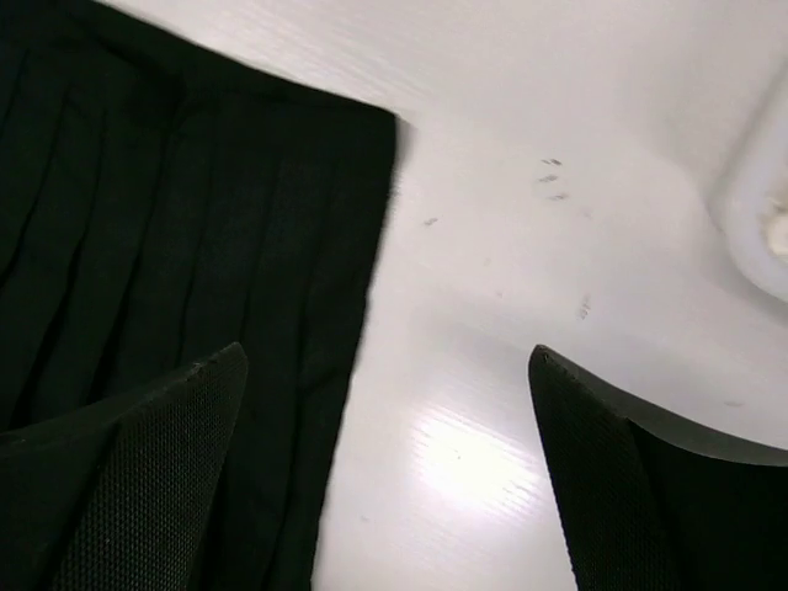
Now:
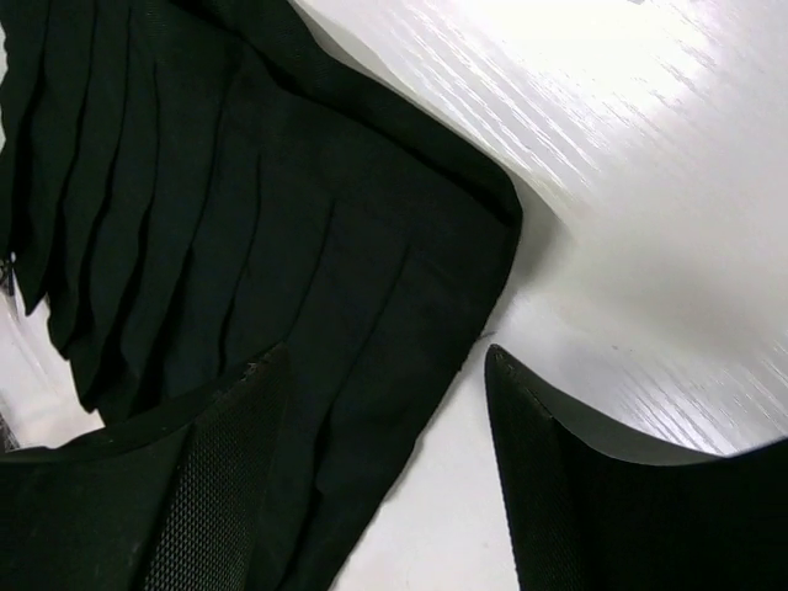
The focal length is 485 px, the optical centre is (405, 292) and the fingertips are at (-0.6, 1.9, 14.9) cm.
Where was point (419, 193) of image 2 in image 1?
[336, 129]
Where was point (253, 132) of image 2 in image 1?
[206, 132]
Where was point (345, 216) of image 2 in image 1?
[287, 164]
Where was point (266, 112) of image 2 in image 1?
[218, 115]
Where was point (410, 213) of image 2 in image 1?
[333, 144]
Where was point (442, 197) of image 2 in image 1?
[351, 126]
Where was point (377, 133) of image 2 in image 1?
[301, 106]
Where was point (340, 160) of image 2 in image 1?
[279, 128]
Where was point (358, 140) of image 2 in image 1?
[290, 112]
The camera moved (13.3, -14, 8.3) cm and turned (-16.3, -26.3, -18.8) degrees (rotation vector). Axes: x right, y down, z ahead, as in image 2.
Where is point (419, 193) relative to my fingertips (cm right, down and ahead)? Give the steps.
Same point in image 1: (336, 129)
Lens distortion: small
Corrected for the turn = (336, 129) rotated by (16.3, 26.3, 18.8) degrees = (669, -42)
Parallax in x = 669 - 419 = 250 px
Pixels from centre = 669 - 405 = 264 px
Depth = (focal length · move right - pixels from centre · move ahead) / parallax = (485 · 13.3 - 264 · 8.3) / 250 = (6450.5 - 2191.2) / 250 = 4259.3 / 250 = 17.0 cm
Right of the camera = (x - centre x) · depth / focal length = (419 - 405) · 17.0 / 485 = 0.5 cm
Down from the camera = (y - centre y) · depth / focal length = (193 - 292) · 17.0 / 485 = -3.5 cm
Offset = (right, down, depth) - fingertips = (0.5, -3.5, 17.0) - (-0.6, 1.9, 14.9) = (1.1, -5.4, 2.1) cm
Between the fingers? no
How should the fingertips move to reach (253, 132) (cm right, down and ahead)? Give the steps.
Same point in image 1: (206, 132)
Lens distortion: small
Corrected for the turn = (206, 132) rotated by (16.3, 26.3, 18.8) degrees = (516, -54)
Parallax in x = 516 - 253 = 263 px
Pixels from centre = 516 - 405 = 111 px
Depth = (focal length · move right - pixels from centre · move ahead) / parallax = (485 · 13.3 - 111 · 8.3) / 263 = (6450.5 - 921.3) / 263 = 5529.2 / 263 = 21.0 cm
Right of the camera = (x - centre x) · depth / focal length = (253 - 405) · 21.0 / 485 = -6.6 cm
Down from the camera = (y - centre y) · depth / focal length = (132 - 292) · 21.0 / 485 = -6.9 cm
Offset = (right, down, depth) - fingertips = (-6.6, -6.9, 21.0) - (-0.6, 1.9, 14.9) = (-6.0, -8.8, 6.1) cm
Between the fingers? no
